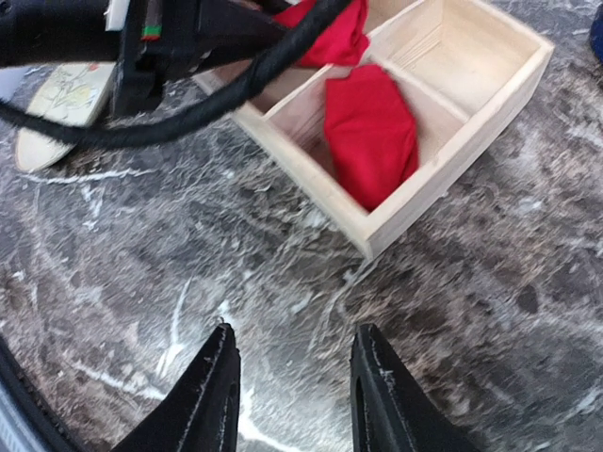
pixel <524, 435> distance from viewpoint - 12.0cm.
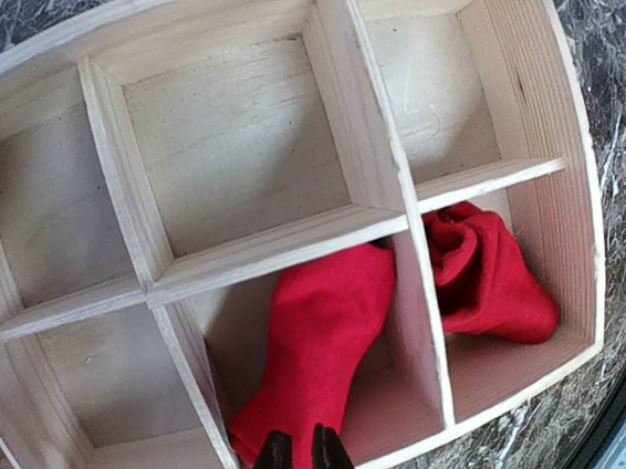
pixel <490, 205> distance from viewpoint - 16.1cm.
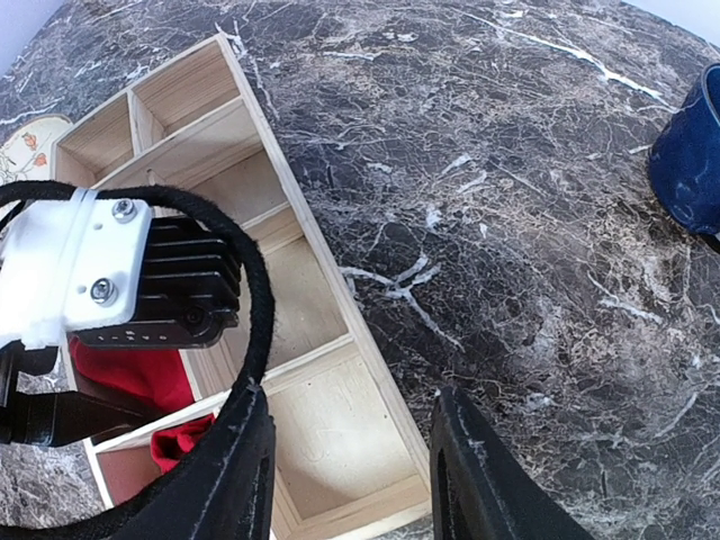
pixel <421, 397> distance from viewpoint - 19.2cm.
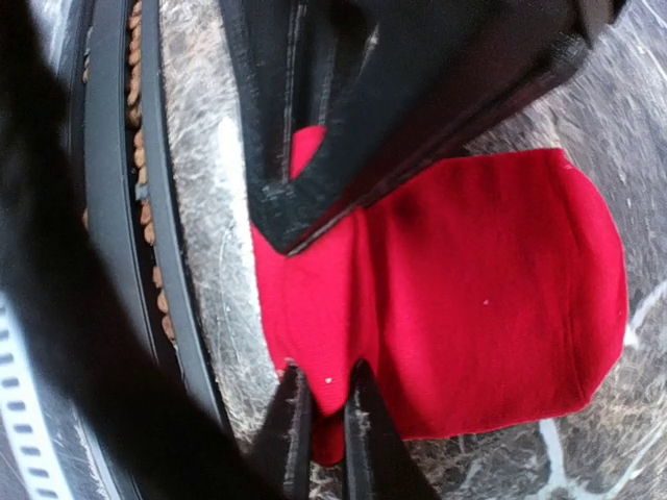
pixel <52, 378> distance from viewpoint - 10.7cm.
